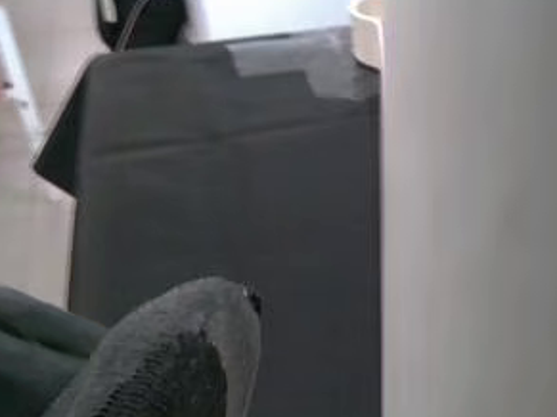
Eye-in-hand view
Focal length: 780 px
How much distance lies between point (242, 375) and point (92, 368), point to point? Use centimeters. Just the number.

2.0

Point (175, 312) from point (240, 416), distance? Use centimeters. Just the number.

1.5

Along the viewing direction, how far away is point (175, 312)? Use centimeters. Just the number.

8.7

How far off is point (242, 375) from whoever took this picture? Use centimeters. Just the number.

9.3

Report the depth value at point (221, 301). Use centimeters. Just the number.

9.2

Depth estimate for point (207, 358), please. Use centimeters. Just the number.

8.3

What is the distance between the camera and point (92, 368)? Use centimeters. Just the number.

8.0

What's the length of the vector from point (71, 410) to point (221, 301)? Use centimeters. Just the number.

2.4

